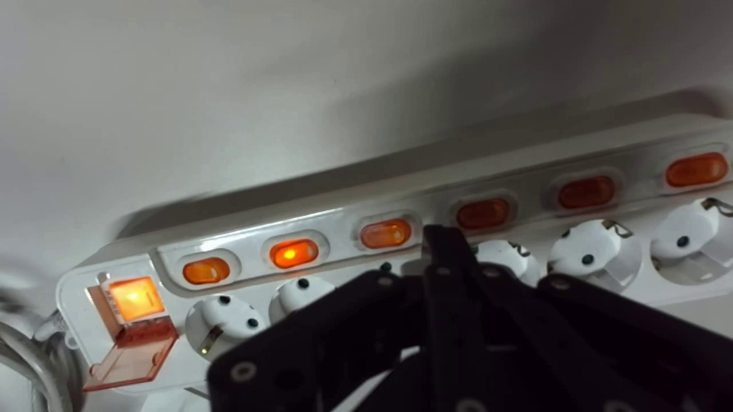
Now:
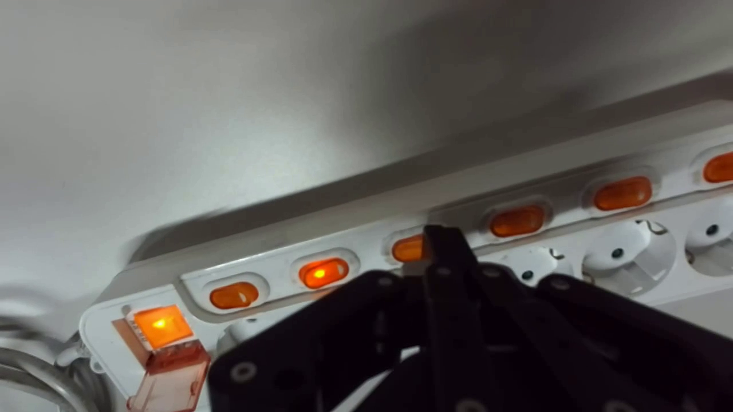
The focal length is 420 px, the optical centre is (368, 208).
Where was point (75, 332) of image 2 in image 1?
[57, 308]
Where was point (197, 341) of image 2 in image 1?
[167, 317]
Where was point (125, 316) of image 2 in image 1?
[100, 284]
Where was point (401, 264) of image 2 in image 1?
[369, 251]
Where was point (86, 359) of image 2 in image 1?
[62, 334]
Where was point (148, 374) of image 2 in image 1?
[116, 346]
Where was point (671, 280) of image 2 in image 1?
[639, 285]
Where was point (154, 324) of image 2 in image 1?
[128, 296]
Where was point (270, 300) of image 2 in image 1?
[241, 279]
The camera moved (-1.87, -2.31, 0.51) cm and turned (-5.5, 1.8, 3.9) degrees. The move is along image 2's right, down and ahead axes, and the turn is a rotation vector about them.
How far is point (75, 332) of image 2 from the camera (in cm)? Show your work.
Match in image 1: (57, 308)
Lens distortion: small
Corrected for the turn = (57, 308) rotated by (5.5, -1.8, -3.9) degrees = (49, 289)
Parallax in y = 289 - 332 = -43 px
Pixels from centre = 289 - 208 = 81 px
Depth = (focal length * move down - pixels from centre * move ahead) / parallax = (420 * (-2.31) - 81 * 0.51) / (-43) = (-970.2 - 41.31) / (-43) = -1011.51 / (-43) = 23.5 cm
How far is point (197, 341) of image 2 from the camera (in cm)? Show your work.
Match in image 1: (167, 317)
Lens distortion: small
Corrected for the turn = (167, 317) rotated by (5.5, -1.8, -3.9) degrees = (162, 290)
Parallax in y = 290 - 341 = -51 px
Pixels from centre = 290 - 208 = 82 px
Depth = (focal length * move down - pixels from centre * move ahead) / parallax = (420 * (-2.31) - 82 * 0.51) / (-51) = (-970.2 - 41.82) / (-51) = -1012.02 / (-51) = 19.8 cm
